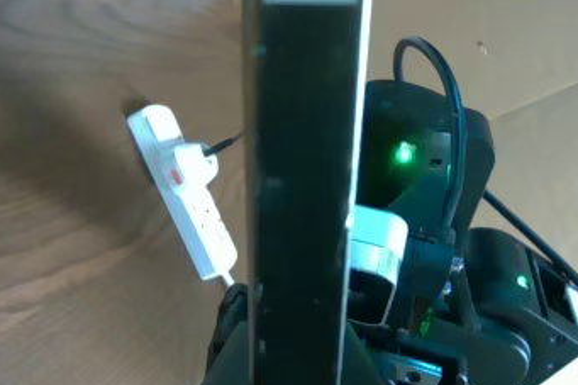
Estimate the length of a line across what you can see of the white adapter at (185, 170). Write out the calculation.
Real size ≈ 20.1 cm
Edge pixels: (155, 106), (231, 265)
Apparent size = √((231 - 155)² + (265 - 106)²) = 176 px
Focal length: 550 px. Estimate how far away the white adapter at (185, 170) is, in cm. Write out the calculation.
Depth = focal length · real size / apparent size = 550 · 20.1 / 176 = 62.8 cm
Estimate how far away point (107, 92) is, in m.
0.605
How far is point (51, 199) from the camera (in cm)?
48.1
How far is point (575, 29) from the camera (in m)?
0.835
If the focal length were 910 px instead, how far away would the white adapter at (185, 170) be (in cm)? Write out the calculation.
Depth = focal length · real size / apparent size = 910 · 20.1 / 176 = 103.9 cm
